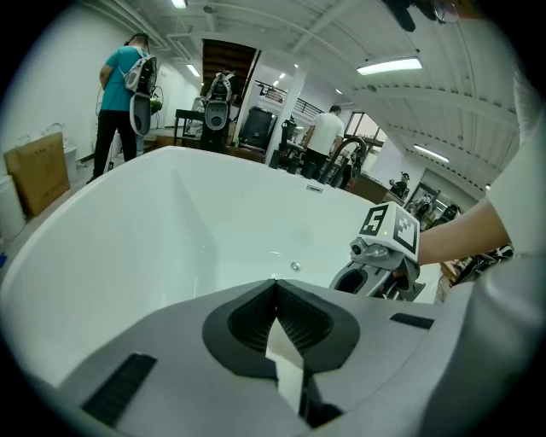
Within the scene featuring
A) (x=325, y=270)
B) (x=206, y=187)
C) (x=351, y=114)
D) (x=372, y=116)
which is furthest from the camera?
(x=351, y=114)

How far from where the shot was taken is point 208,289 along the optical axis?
447 mm

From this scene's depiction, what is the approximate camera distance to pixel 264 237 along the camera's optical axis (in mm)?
708

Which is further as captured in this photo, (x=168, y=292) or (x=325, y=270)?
(x=325, y=270)

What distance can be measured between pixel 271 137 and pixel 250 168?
269.0 centimetres

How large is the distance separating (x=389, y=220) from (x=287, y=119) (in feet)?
10.072

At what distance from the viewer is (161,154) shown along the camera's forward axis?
35.1 cm

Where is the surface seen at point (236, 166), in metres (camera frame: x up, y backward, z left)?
(0.210, -0.510, 0.155)

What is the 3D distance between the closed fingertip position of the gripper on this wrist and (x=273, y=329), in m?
0.497

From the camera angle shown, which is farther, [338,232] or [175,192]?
[338,232]

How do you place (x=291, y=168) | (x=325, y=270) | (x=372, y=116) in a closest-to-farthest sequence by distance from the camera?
(x=291, y=168) < (x=325, y=270) < (x=372, y=116)

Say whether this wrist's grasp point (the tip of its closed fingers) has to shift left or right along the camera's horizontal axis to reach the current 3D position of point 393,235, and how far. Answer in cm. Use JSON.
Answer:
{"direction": "right", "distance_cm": 14.2}

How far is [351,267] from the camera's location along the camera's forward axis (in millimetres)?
191

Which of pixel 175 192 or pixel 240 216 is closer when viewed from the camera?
pixel 175 192

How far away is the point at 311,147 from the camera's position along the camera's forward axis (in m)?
2.126

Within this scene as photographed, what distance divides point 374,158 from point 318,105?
477.3cm

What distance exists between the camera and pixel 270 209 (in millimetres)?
645

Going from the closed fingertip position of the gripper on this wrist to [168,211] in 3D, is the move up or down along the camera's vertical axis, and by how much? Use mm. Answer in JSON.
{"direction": "up", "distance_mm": 74}

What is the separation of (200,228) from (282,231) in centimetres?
43.0

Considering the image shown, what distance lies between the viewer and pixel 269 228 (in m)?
0.691

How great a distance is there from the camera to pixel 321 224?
2.595ft

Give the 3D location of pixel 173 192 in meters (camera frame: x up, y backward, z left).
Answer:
(0.095, -0.422, 0.388)

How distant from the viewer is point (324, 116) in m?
1.812

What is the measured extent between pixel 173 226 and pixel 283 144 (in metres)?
2.394

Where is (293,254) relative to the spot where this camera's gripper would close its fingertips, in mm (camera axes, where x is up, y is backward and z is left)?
(-189, -691, -121)

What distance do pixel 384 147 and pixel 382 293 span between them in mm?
7109

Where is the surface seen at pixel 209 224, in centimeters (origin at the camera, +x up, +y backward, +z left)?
(-3.4, -57.7, 30.7)
